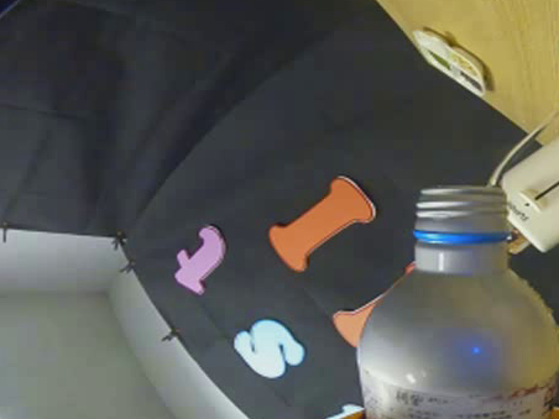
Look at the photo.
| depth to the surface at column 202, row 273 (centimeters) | 117.0 |
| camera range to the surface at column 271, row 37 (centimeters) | 94.9 |
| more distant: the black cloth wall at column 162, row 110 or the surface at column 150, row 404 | surface at column 150, row 404 |
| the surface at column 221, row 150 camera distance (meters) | 1.151 |
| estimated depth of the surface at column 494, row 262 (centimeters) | 9.4 |
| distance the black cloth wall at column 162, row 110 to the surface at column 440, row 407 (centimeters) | 108.0 |
